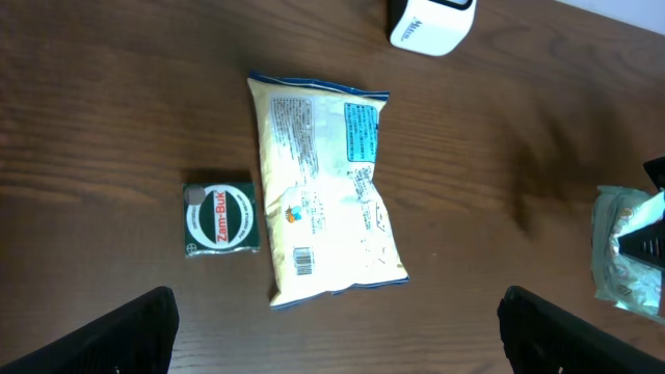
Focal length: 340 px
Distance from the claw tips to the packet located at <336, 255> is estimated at 20.9 centimeters.
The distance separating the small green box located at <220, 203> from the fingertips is 22.4 centimeters.
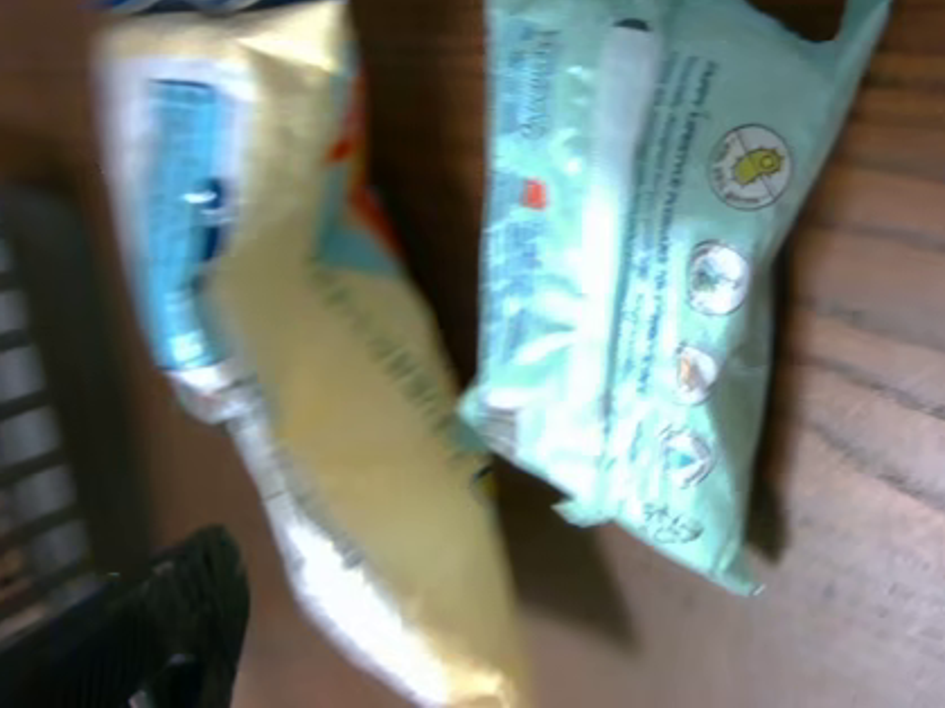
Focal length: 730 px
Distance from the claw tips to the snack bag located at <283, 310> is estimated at 11.4 centimeters.
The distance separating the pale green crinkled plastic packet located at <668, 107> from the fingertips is 7.2 centimeters.
